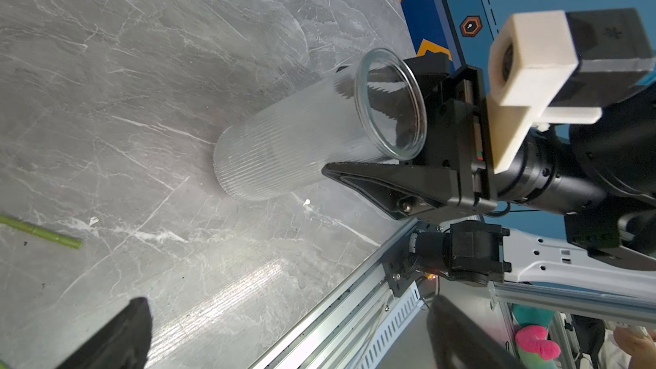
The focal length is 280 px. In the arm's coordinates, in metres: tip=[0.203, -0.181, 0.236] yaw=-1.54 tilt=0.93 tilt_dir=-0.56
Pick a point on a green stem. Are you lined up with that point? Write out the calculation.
Green stem: pixel (23, 228)
Where the gripper would land if lowered vertically: (142, 262)
Error right in the image ≈ -0.088 m
Error up in the image ≈ 0.029 m
Image right, in the arm's axes = (cos(yaw), sin(yaw)) = (cos(-1.54), sin(-1.54)) = (0.031, -1.000)
Image up, in the arm's axes = (-sin(yaw), cos(yaw)) = (1.000, 0.031)
Move = error right * image right + error up * image up = -0.088 * (0.031, -1.000) + 0.029 * (1.000, 0.031) = (0.026, 0.089) m
Target = tip + move = (0.203, -0.181) + (0.026, 0.089) = (0.229, -0.092) m
Distance to move = sqrt(0.026^2 + 0.089^2) = 0.093 m
Lined up (within 0.02 m)? 0.093 >= 0.02, so no
